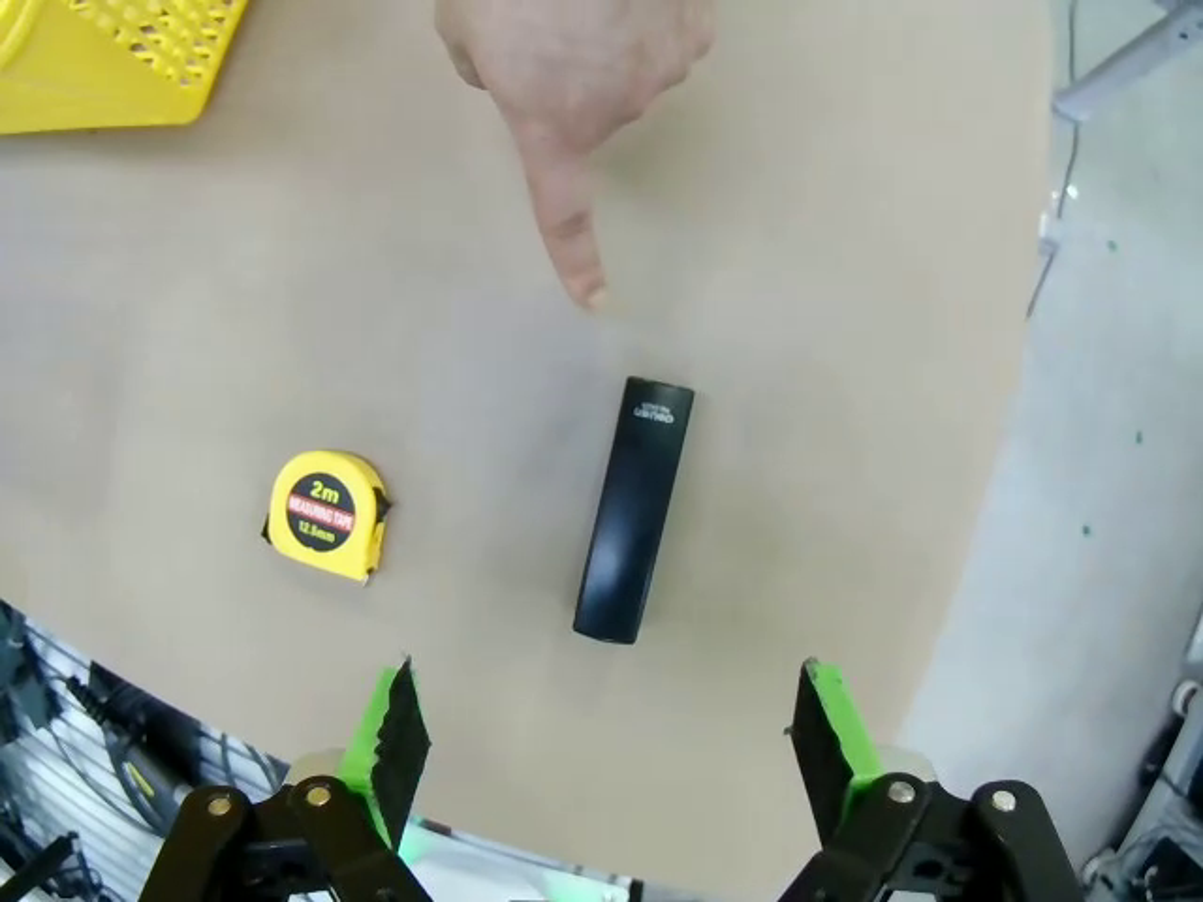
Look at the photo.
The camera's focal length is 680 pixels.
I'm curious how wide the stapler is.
28 mm or so.
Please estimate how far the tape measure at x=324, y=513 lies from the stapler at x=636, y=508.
I get 153 mm.
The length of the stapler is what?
Roughly 112 mm.
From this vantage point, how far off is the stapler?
Around 281 mm.
